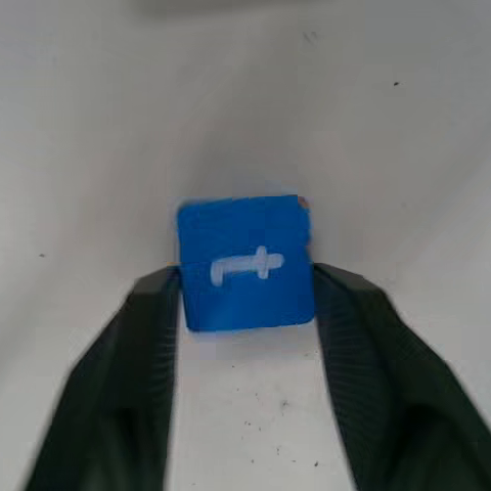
Before I do anything, I need to know how wide the blue block at (247, 268) is. Answer in inches. -> Looks like 1.2 inches.
At what distance from the camera does the blue block at (247, 268) appear? Answer in inches. -> Looks like 3.7 inches.
